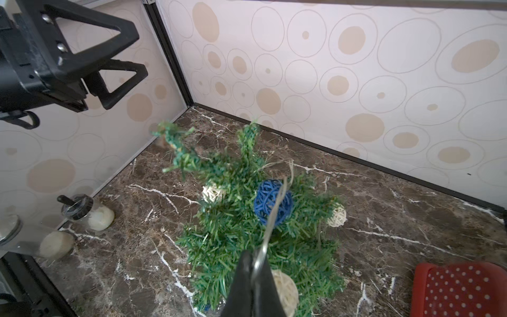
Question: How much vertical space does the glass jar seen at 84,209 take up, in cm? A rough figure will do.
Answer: 12 centimeters

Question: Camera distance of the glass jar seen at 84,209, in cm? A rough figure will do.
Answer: 46 centimeters

